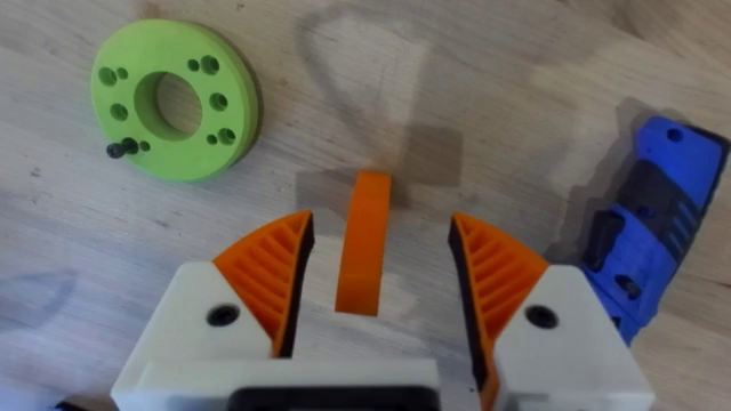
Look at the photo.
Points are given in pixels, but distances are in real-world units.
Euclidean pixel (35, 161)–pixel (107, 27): 10.0 cm.
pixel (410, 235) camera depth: 27.2 cm.
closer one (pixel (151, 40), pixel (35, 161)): Pixel (151, 40).
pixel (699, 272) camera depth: 26.3 cm.
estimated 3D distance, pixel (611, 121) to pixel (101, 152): 30.0 cm.
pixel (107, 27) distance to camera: 22.4 cm.
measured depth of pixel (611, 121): 23.3 cm.
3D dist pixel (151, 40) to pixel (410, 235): 18.3 cm.
